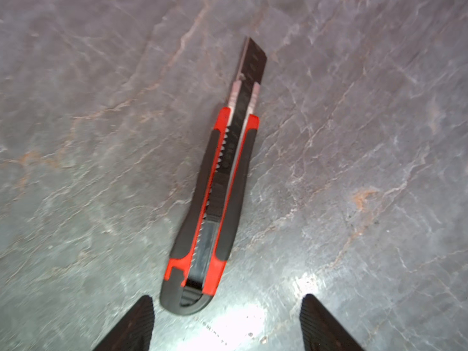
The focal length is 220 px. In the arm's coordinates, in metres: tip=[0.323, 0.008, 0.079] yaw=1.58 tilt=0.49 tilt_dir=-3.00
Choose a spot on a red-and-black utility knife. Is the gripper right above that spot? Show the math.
Red-and-black utility knife: at (207, 232)
Going straight down, the gripper lands at: (227, 264)
Gap right in the image ≈ -0.014 m
Gap up in the image ≈ 0.020 m
Image right, in the arm's axes = (cos(yaw), sin(yaw)) = (cos(1.58), sin(1.58)) = (-0.009, 1.000)
Image up, in the arm's axes = (-sin(yaw), cos(yaw)) = (-1.000, -0.009)
Move = gap right · image right + gap up · image up = -0.014 · (-0.009, 1.000) + 0.020 · (-1.000, -0.009) = (-0.020, -0.014) m
New position = tip + move = (0.323, 0.008) + (-0.020, -0.014) = (0.303, -0.006) m
Distance to move = √((-0.020)² + (-0.014)²) = 0.024 m
Lined up (within 0.02 m)? 0.024 ≥ 0.02, so no
